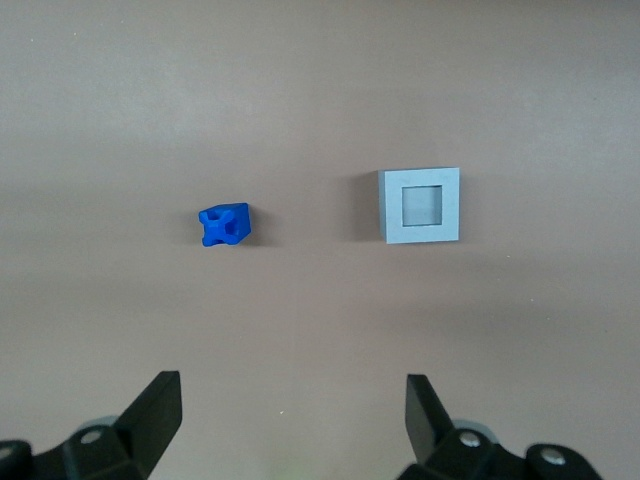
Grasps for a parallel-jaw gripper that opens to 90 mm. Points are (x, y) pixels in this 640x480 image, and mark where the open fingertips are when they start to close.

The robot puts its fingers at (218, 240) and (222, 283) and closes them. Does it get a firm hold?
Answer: No

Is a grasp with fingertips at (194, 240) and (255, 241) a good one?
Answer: Yes

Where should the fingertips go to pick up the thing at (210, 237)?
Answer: [[209, 252], [237, 201]]

